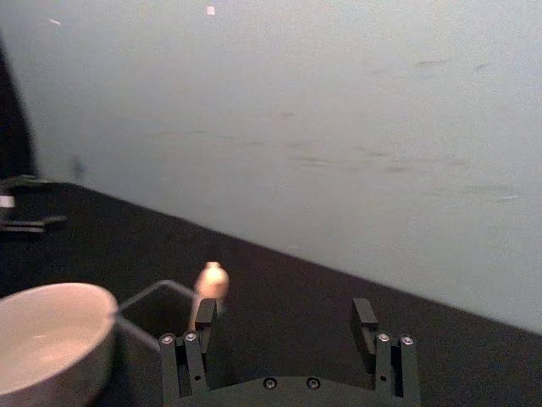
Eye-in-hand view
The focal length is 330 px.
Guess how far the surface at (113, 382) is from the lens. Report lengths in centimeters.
31.6 centimeters or so.
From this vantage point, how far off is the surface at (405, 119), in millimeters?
About 386 millimeters.
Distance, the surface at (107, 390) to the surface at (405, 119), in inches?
About 16.5 inches.
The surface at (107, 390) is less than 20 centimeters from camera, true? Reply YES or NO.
NO
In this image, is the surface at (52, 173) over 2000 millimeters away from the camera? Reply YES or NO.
NO
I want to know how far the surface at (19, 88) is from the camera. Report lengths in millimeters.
Close to 871 millimeters.
